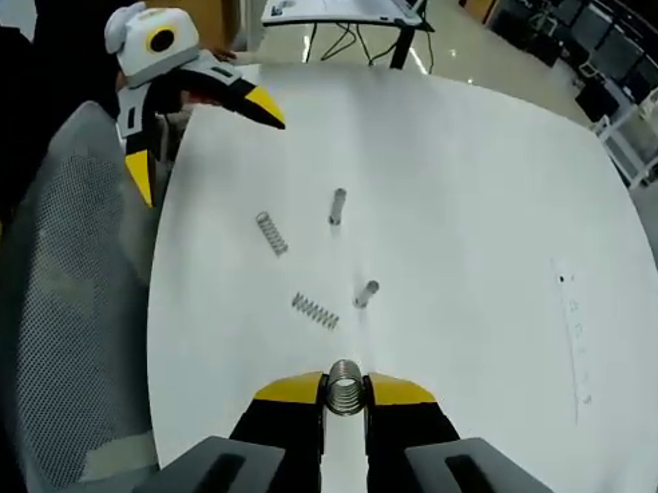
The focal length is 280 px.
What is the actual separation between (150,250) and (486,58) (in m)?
3.732

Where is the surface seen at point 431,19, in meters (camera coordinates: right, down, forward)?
(1.370, -3.166, 2.783)

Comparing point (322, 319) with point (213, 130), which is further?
point (213, 130)

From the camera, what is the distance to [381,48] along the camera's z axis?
2071mm

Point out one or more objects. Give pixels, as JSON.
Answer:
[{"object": "grey mesh chair", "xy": [76, 329]}]

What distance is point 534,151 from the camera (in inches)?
18.35

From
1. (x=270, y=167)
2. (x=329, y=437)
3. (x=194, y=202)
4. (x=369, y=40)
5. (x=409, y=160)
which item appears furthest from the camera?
(x=369, y=40)

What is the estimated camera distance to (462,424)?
0.820 ft

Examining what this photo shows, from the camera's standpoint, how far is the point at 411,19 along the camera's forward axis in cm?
34.6

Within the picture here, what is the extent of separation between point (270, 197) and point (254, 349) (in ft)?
0.604

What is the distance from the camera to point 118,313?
0.255 m

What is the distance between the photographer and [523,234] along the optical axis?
0.367 metres

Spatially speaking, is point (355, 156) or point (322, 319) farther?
point (355, 156)

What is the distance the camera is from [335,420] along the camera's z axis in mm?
247

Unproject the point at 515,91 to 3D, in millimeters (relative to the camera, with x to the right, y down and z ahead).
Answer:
(1932, -1650, 2162)

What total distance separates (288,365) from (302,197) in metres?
0.201

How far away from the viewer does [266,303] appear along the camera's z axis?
291mm

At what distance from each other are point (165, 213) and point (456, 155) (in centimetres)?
44.6
